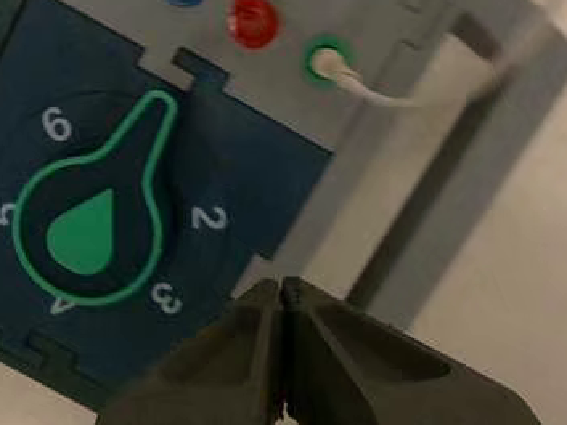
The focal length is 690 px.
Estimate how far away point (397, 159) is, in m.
0.198
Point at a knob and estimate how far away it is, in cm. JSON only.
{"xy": [92, 230], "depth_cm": 18.5}
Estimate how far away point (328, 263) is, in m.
0.205
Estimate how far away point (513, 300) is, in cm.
24.9
